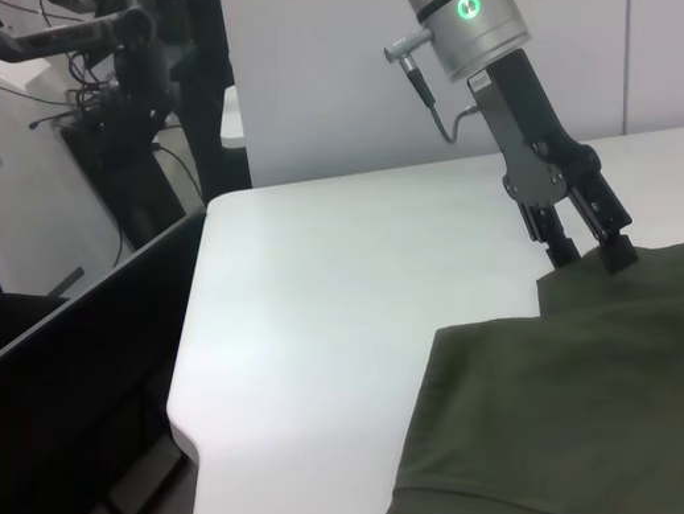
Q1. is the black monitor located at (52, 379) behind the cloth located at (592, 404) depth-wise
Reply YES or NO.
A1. YES

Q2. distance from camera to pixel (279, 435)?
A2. 44.7 centimetres, roughly.

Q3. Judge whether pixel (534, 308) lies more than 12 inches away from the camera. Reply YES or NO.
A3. YES

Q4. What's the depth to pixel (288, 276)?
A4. I'd say 62.6 centimetres.

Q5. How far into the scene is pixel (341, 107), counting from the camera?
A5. Close to 81.7 centimetres.

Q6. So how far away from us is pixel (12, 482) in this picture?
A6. It's roughly 59.5 centimetres from the lens.

